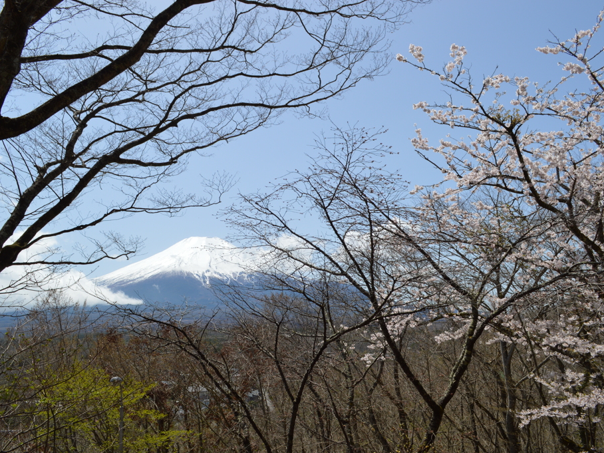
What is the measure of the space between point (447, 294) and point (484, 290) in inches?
26.6

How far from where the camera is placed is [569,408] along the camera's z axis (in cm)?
687

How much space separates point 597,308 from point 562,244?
3.83ft

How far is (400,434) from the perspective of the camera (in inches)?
238

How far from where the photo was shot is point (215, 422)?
11286 millimetres

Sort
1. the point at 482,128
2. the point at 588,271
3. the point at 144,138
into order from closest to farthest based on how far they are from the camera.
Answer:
1. the point at 588,271
2. the point at 144,138
3. the point at 482,128

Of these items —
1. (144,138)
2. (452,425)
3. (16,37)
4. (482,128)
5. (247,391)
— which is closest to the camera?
(16,37)

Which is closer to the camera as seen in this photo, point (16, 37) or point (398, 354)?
point (16, 37)

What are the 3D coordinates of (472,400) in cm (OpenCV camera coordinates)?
(307, 314, 709)

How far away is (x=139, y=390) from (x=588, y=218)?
858cm

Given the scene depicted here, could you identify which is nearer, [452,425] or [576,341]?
[576,341]

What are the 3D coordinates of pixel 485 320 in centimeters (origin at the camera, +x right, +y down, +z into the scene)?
(180, 92, 388)

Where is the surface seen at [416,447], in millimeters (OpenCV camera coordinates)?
(1518, 2943, 5236)

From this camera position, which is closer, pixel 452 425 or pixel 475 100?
pixel 475 100

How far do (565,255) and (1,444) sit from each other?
7.98 meters

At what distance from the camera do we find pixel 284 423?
9416 millimetres

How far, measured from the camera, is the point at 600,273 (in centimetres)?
391

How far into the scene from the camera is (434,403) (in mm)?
4196

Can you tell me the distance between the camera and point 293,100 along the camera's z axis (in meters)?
5.01

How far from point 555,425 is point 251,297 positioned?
5908 millimetres

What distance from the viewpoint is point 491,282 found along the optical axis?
446cm

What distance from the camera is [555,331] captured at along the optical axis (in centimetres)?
650

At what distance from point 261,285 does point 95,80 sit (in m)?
2.50
